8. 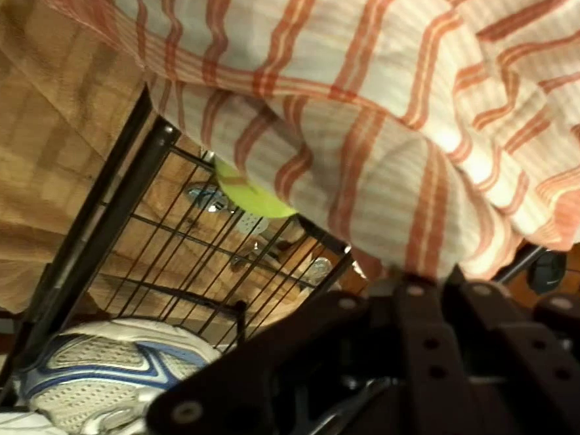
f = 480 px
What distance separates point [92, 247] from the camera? 12.6 in.
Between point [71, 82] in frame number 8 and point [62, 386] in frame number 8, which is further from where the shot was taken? Point [71, 82] in frame number 8.
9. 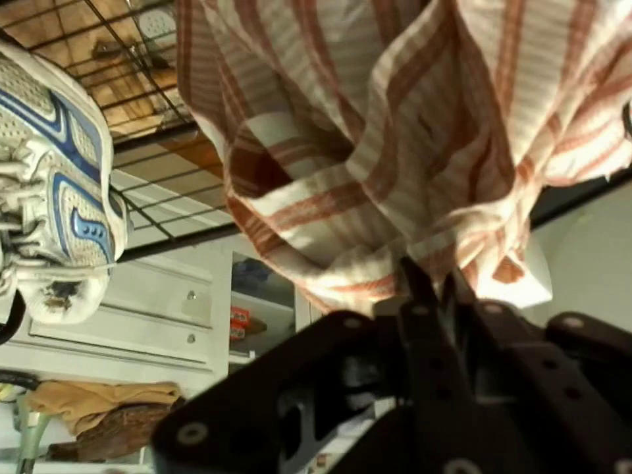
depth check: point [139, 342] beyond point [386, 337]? Yep.
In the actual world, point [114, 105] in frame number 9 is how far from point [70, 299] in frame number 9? 15.9 in.
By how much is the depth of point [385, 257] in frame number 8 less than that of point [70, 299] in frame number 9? 11.3 in.
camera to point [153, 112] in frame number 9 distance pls 29.3 in.
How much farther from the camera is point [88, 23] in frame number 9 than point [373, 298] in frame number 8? 19.5 in.
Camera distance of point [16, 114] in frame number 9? 11.8 in.
